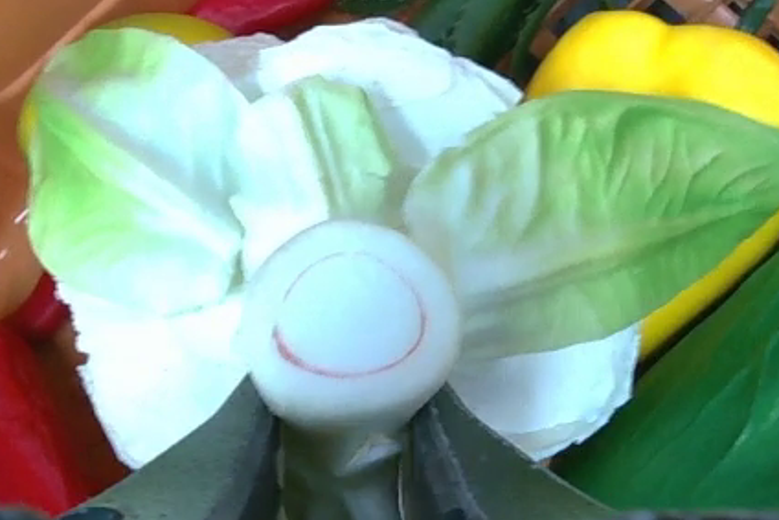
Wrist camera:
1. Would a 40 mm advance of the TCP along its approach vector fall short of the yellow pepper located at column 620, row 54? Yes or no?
Yes
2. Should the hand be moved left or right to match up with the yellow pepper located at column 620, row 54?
Pretty sure it's right.
